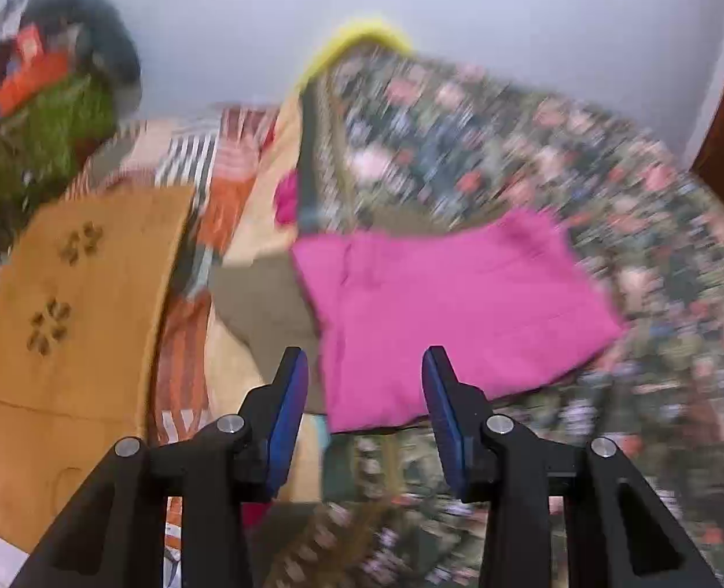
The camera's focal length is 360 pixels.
closer to viewer pixel (115,283) vs pixel (207,6)	pixel (115,283)
lens-to-pixel (640,399) distance (cm)	19.8
depth to pixel (105,388) (cm)	26.2
depth of pixel (610,103) (cm)	125.0
